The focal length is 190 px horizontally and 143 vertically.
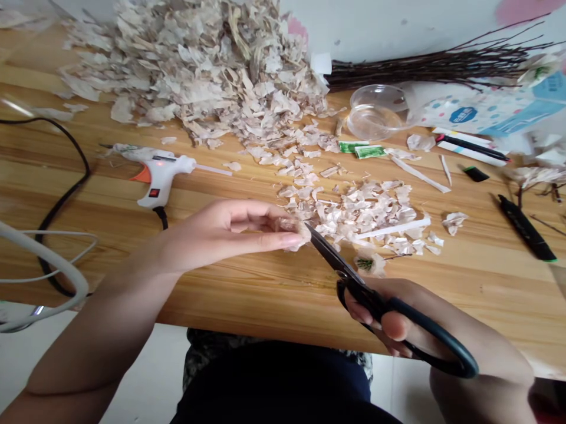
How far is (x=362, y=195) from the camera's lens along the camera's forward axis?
27.9 centimetres

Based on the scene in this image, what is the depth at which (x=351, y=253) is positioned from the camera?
261 millimetres

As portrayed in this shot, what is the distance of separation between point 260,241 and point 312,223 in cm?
14.6

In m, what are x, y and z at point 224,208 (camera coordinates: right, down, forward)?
(-0.045, -0.004, 0.146)

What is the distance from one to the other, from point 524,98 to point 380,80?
207mm

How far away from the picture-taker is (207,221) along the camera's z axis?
0.138 m

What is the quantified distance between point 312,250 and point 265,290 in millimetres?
89

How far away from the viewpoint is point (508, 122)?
0.983 ft

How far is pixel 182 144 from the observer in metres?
0.286

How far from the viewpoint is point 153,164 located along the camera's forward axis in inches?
9.78

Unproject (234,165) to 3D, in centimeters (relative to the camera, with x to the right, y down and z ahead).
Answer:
(-7.3, -9.4, 28.3)

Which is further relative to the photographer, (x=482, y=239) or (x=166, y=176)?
(x=482, y=239)

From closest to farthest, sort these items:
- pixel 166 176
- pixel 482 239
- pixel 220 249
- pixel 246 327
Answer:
pixel 220 249 < pixel 246 327 < pixel 166 176 < pixel 482 239

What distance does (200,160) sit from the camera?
28.1 cm

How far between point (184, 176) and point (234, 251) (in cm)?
20.8

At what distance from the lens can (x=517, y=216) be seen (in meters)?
0.297

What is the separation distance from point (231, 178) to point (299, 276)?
20.6 cm

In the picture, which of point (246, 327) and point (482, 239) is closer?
point (246, 327)

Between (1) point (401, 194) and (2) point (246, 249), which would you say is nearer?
(2) point (246, 249)

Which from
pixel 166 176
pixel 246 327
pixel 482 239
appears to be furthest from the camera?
pixel 482 239

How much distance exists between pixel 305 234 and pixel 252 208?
5.1 centimetres

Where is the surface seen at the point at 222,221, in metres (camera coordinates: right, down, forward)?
(-0.046, 0.009, 0.142)

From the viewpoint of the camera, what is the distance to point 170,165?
25.1 cm
